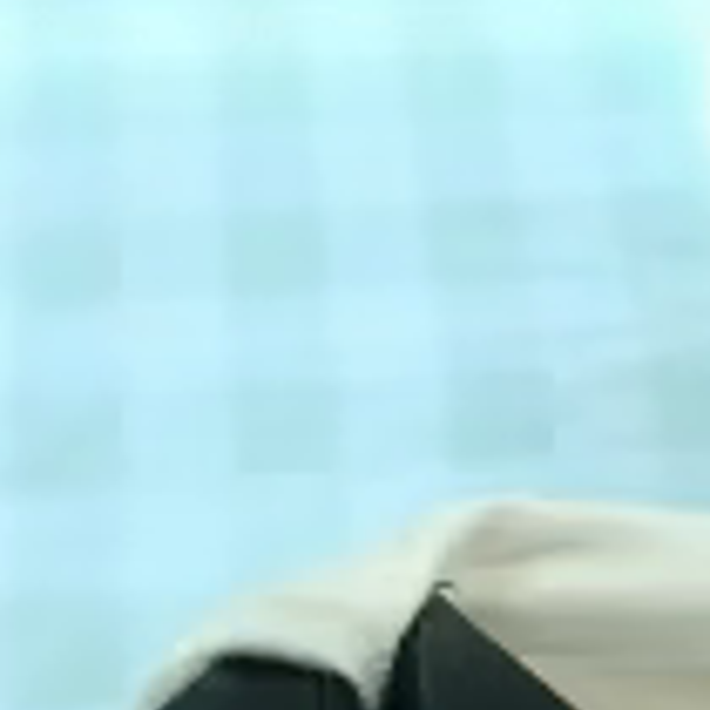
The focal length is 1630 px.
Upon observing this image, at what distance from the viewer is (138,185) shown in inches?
24.20

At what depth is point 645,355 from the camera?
598 mm

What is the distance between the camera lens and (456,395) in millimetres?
585

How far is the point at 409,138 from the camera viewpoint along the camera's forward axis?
2.071ft

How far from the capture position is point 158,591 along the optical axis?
21.43 inches

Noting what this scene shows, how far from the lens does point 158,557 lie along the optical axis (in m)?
0.550

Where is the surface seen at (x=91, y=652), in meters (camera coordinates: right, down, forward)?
(-0.086, 0.098, 0.534)

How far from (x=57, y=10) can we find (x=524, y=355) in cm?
23.1

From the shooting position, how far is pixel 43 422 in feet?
1.869

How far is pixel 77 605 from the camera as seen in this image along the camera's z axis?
21.27 inches

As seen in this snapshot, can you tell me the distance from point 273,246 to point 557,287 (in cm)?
10.7

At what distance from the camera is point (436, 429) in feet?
1.897

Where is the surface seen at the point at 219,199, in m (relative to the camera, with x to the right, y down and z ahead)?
(-0.051, -0.058, 0.614)

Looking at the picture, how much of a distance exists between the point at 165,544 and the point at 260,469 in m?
0.042

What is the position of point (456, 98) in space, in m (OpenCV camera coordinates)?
(0.040, -0.101, 0.641)

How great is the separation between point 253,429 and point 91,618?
8.7 centimetres

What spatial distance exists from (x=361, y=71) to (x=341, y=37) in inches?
0.71

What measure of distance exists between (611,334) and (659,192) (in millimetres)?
67
